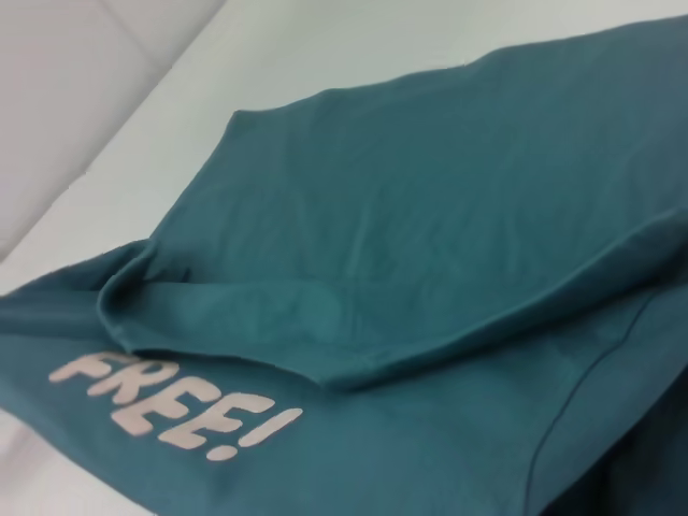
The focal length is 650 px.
Prompt: Give me the range from the camera to the point at (273, 334). Answer in cm. Digits only.
Response: 42.4

Prompt: Between the point at (83, 479) and the point at (63, 233), which is nearer the lens?
Response: point at (83, 479)

Prompt: Which is closer: the point at (188, 22), the point at (238, 244)?
Response: point at (238, 244)

Prompt: Next, the distance between the point at (83, 479) and the point at (273, 334). Answer in cm. Digits only.
Response: 16.5

Prompt: Say whether the point at (172, 95) sits closer to the lens than the point at (245, 319) does.
Response: No

